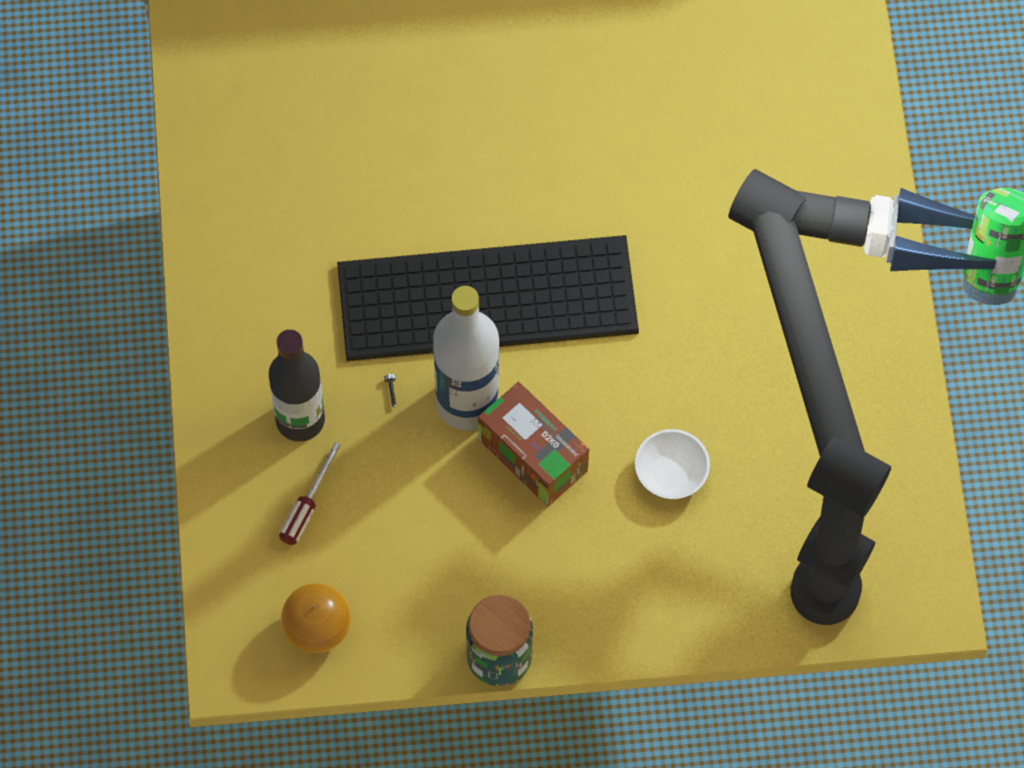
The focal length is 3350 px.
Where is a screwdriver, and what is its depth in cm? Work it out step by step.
Location: (304, 506)
Edge pixels: (285, 542), (338, 443)
Size in the image = √((338 − 285)² + (542 − 443)²) = 112 px
Real size ≈ 14.2 cm
Depth = focal length × real size ÷ size in the image = 3350 × 14.2 ÷ 112 = 424.7 cm
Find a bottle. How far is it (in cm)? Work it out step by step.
Location: (465, 362)
Edge pixels: (434, 358), (498, 358)
Size in the image = 498 − 434 = 64 px
Real size ≈ 7.4 cm
Depth = focal length × real size ÷ size in the image = 3350 × 7.4 ÷ 64 = 387.3 cm
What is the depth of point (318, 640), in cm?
387.2
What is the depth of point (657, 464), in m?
4.018
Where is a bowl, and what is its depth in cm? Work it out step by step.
Location: (672, 464)
Edge pixels: (647, 438), (697, 488)
Size in the image = √((697 − 647)² + (488 − 438)²) = 71 px
Real size ≈ 8.5 cm
Depth = focal length × real size ÷ size in the image = 3350 × 8.5 ÷ 71 = 401.1 cm
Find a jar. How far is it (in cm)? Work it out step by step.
Location: (499, 640)
Edge pixels: (466, 640), (532, 640)
Size in the image = 532 − 466 = 66 px
Real size ≈ 7.5 cm
Depth = focal length × real size ÷ size in the image = 3350 × 7.5 ÷ 66 = 380.7 cm
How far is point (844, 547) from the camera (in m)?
3.726
